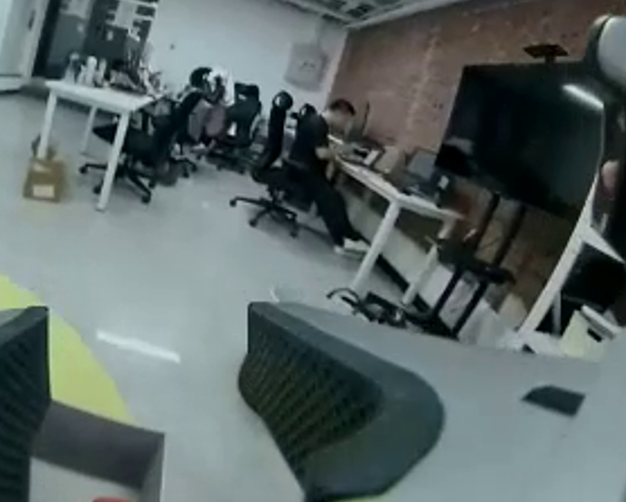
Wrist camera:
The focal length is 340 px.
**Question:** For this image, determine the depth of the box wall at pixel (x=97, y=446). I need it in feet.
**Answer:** 0.7 feet

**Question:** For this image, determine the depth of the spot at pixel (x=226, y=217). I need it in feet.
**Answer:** 9.2 feet

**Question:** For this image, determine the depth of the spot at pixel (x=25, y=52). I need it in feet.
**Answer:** 9.8 feet

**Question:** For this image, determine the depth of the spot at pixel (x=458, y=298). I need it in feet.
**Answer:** 8.4 feet

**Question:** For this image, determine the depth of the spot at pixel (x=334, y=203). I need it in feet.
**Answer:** 9.7 feet

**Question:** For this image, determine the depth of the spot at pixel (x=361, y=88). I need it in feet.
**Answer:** 14.1 feet

